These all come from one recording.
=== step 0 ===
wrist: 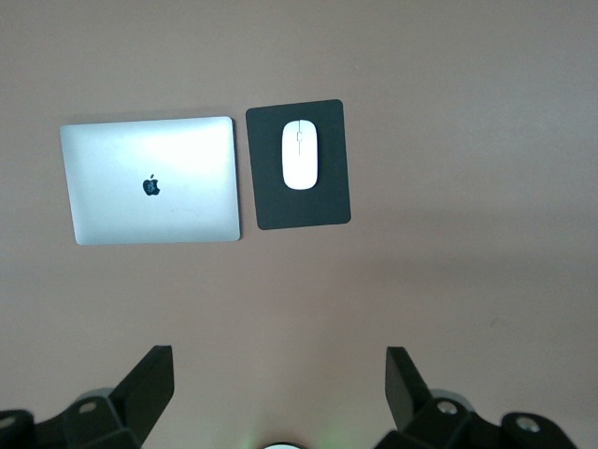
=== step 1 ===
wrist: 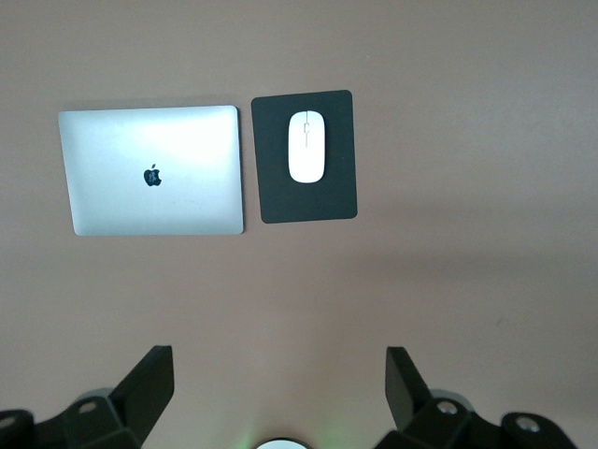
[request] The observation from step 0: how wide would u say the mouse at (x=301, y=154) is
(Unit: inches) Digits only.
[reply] 2.3
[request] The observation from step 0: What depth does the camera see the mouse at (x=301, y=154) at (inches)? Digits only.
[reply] 23.7
